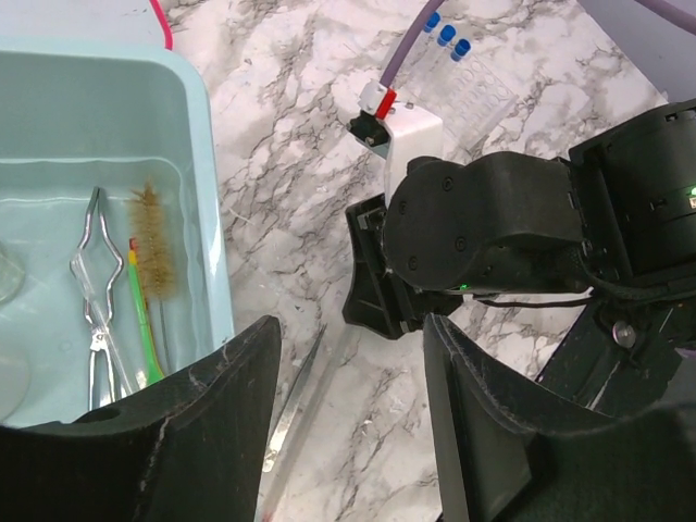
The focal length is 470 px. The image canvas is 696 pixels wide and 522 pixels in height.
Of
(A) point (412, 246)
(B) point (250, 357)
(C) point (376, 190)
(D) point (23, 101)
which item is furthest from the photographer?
(C) point (376, 190)

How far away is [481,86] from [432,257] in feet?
1.331

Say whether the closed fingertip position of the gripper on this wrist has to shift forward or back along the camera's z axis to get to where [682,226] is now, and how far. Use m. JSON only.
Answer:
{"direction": "forward", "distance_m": 0.038}

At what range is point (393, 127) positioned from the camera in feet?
0.966

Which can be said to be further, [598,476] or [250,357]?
[250,357]

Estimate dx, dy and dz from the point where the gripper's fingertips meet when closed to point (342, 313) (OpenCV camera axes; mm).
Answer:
(-7, 23, 243)

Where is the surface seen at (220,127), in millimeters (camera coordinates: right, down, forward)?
(-114, -120, 432)

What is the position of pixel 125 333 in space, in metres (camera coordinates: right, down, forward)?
(-0.165, 0.054, 0.359)

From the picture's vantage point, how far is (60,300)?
1.162 ft

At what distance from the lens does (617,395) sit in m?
0.466

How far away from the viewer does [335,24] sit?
50.2cm

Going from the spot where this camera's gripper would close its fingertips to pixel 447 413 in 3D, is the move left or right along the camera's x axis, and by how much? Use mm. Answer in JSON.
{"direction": "right", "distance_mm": 21}

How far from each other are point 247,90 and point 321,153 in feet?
0.296

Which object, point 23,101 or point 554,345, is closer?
point 23,101

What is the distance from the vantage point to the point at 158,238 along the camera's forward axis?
380 millimetres

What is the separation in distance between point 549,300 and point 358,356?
0.215m

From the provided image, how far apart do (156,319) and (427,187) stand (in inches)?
9.97

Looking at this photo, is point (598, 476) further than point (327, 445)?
No

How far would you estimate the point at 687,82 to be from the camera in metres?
0.630

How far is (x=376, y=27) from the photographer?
0.517m

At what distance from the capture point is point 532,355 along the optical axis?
45.5cm

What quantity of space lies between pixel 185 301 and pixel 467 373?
32.1cm

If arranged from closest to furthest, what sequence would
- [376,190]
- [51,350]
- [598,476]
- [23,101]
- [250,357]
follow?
1. [598,476]
2. [250,357]
3. [23,101]
4. [51,350]
5. [376,190]

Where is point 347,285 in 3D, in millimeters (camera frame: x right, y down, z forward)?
(0, 22, 422)

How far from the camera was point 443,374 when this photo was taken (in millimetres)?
110

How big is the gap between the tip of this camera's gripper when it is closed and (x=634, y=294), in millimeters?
141

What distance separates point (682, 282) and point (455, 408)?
0.157 m
